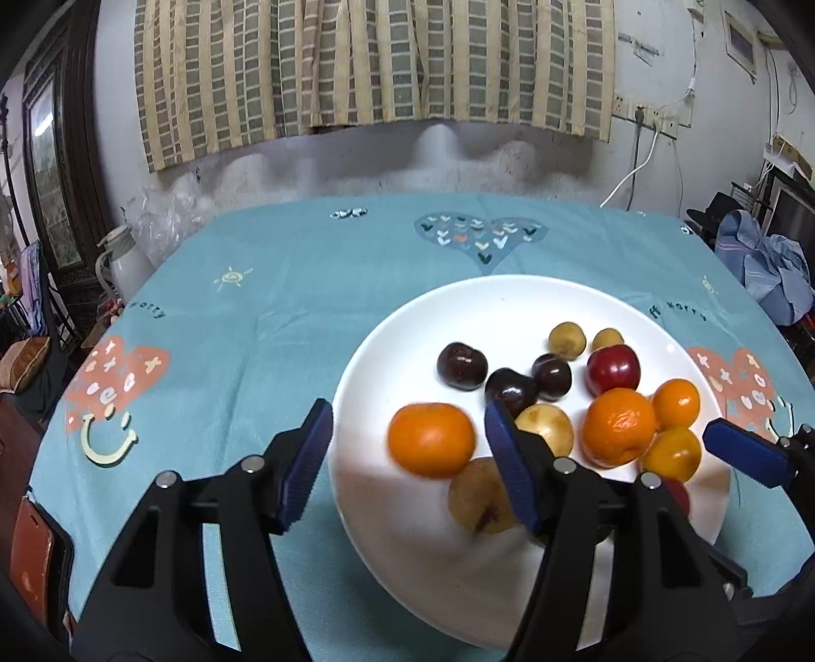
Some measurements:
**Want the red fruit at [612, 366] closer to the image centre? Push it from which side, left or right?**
Right

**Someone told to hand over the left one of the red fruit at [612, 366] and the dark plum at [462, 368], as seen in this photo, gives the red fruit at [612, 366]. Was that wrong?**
Yes

